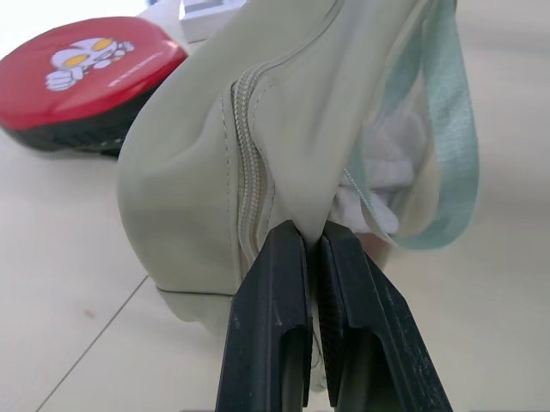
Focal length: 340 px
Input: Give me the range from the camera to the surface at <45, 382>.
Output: 21.7 cm.
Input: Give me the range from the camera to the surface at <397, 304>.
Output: 6.5 cm.
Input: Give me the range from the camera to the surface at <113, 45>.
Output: 36.0 cm.
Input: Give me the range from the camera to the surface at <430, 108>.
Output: 19.8 cm.
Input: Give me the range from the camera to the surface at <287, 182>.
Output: 9.0 cm.
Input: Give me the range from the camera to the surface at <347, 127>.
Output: 9.0 cm.
